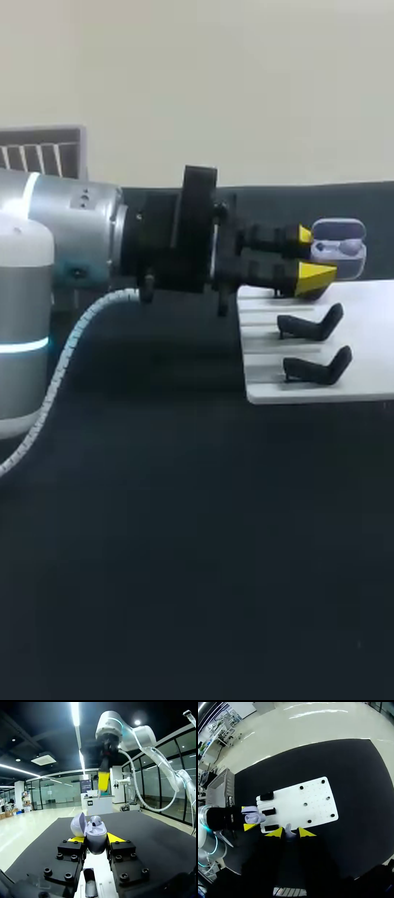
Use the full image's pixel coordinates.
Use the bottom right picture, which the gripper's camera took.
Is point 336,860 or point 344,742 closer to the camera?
point 336,860

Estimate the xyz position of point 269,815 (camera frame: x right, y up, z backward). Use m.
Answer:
(-0.099, -0.058, -0.313)

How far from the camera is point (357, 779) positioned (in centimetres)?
26.9

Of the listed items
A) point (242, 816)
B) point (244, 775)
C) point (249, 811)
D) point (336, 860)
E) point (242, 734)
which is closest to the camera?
point (249, 811)

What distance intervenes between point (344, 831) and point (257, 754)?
184.8cm

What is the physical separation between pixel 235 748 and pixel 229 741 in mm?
845

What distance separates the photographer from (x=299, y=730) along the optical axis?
132.5 cm

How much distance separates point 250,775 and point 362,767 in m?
0.528

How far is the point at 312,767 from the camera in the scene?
316mm

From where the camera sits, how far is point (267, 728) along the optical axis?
1.588 m

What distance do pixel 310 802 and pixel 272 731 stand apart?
2118 millimetres

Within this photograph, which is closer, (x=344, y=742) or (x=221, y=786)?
(x=344, y=742)

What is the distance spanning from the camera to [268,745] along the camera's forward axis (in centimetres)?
142.9

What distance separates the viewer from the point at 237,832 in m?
0.354

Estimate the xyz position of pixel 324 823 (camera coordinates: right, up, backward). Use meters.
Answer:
(0.097, -0.082, -0.276)

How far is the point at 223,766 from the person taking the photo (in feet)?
5.851

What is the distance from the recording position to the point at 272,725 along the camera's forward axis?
1590mm
